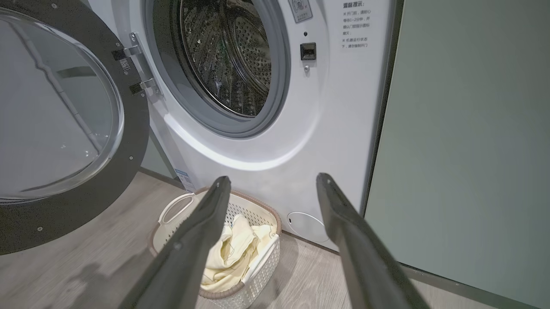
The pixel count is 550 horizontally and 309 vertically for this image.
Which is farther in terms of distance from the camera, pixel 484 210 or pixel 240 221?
pixel 240 221

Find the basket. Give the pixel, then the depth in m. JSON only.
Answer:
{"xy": [247, 211], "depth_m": 0.569}

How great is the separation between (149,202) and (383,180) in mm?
849

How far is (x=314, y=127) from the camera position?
1.108ft

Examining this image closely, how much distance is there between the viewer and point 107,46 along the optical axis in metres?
0.406

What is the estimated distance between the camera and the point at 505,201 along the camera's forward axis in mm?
258

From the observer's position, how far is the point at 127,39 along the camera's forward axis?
0.450 metres

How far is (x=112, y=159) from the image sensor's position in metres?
0.457

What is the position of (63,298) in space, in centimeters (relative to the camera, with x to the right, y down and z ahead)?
(-59.5, 40.4, 55.0)

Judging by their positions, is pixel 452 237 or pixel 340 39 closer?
pixel 340 39

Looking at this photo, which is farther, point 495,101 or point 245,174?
point 245,174

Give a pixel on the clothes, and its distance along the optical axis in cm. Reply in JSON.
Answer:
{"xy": [233, 249], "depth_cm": 42.7}

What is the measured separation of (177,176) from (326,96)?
683 millimetres

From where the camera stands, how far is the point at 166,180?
3.060 ft

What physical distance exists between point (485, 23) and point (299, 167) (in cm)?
30.6

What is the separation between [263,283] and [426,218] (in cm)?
34.2

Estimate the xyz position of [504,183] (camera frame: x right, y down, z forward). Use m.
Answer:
(0.288, 0.035, 0.247)

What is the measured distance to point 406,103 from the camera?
25.1cm

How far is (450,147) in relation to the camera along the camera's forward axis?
10.02 inches
